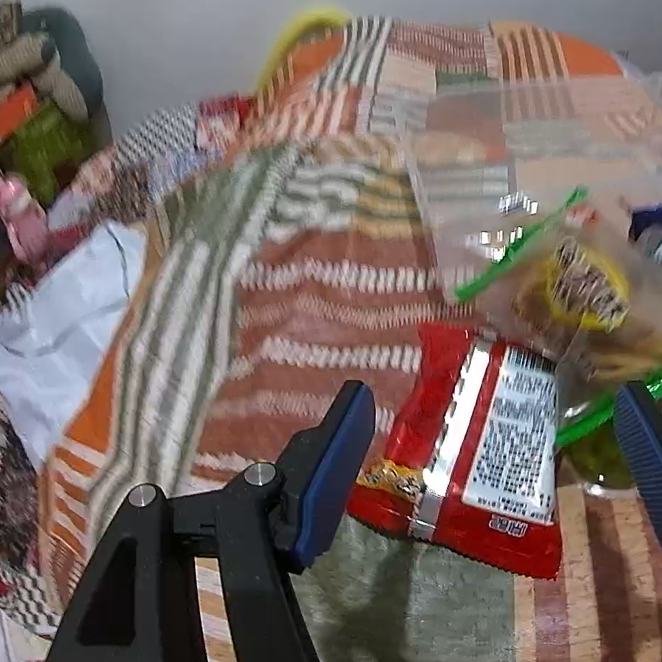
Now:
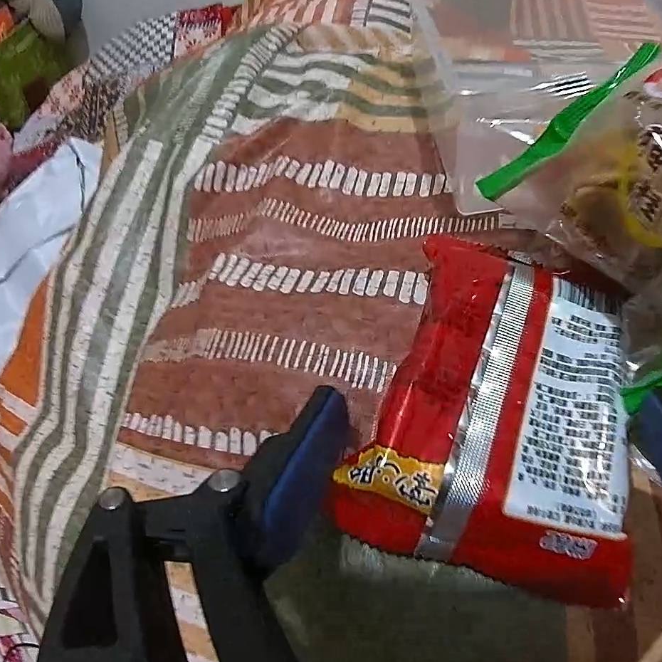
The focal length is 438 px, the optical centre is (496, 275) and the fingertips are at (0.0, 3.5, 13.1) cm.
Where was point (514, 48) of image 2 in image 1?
[499, 140]
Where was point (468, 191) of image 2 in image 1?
[452, 286]
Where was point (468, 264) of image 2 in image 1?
[445, 343]
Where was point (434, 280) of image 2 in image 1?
[424, 354]
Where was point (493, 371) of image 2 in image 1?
[459, 412]
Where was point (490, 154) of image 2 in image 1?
[465, 262]
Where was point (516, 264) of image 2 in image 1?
[479, 340]
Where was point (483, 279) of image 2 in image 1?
[455, 352]
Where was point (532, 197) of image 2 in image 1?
[486, 295]
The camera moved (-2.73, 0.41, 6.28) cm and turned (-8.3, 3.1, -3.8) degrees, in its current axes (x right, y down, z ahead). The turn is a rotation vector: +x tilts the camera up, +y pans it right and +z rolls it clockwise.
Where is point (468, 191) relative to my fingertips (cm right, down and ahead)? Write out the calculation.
In image 1: (452, 286)
Lens distortion: small
Corrected for the turn = (452, 286) rotated by (8.3, -3.1, 3.8) degrees = (429, 218)
Disparity in x = 429 - 468 = -39 px
Pixels from centre = 429 - 496 = -67 px
Depth = (focal length × move right - pixels from centre × move ahead) / disparity = (438 × (-2.73) - (-67) × 6.28) / (-39) = (-1195.74 - (-420.76)) / (-39) = -774.98 / (-39) = 19.9 cm
Right of the camera = (x - centre x) × depth / focal length = (468 - 496) × 19.9 / 438 = -1.3 cm
Down from the camera = (y - centre y) × depth / focal length = (191 - 275) × 19.9 / 438 = -3.8 cm
From the fingertips = (right, down, depth) - fingertips = (-1.3, -3.8, 19.9) - (0.0, 3.5, 13.1) = (-1.3, -7.3, 6.8) cm
Is that point where the fingertips would close? no
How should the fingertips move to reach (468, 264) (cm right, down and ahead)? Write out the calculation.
In image 1: (445, 343)
Lens distortion: small
Corrected for the turn = (445, 343) rotated by (8.3, -3.1, 3.8) degrees = (419, 275)
Disparity in x = 419 - 468 = -49 px
Pixels from centre = 419 - 496 = -77 px
Depth = (focal length × move right - pixels from centre × move ahead) / disparity = (438 × (-2.73) - (-77) × 6.28) / (-49) = (-1195.74 - (-483.56)) / (-49) = -712.18 / (-49) = 14.5 cm
Right of the camera = (x - centre x) × depth / focal length = (468 - 496) × 14.5 / 438 = -0.9 cm
Down from the camera = (y - centre y) × depth / focal length = (264 - 275) × 14.5 / 438 = -0.4 cm
From the fingertips = (right, down, depth) - fingertips = (-0.9, -0.4, 14.5) - (0.0, 3.5, 13.1) = (-0.9, -3.9, 1.4) cm
Is that point where the fingertips would close? no
